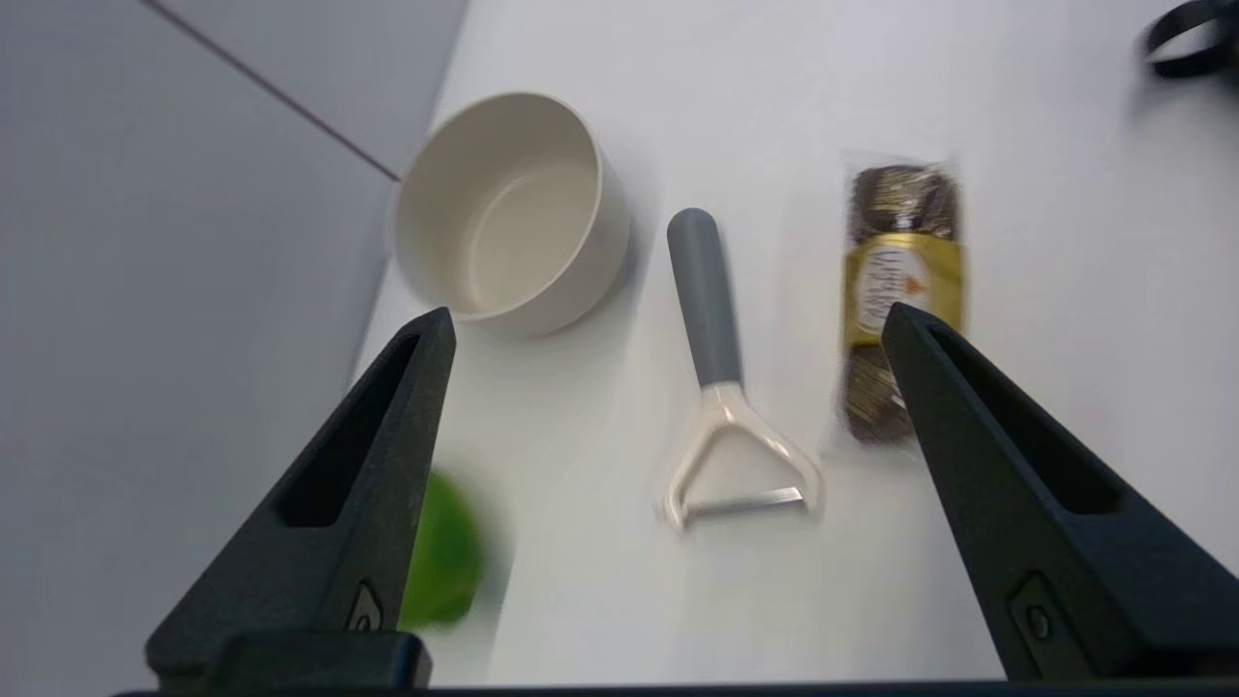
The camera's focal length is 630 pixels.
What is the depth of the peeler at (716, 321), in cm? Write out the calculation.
Physical size ≈ 14.1 cm
Edges: (701, 210), (744, 510)
Apparent size = √((744 - 701)² + (510 - 210)²) = 303 px
Distance = focal length · physical size / apparent size = 630 · 14.1 / 303 = 29.3 cm
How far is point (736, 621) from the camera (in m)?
0.264
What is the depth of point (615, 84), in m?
0.357
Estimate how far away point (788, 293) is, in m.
0.290
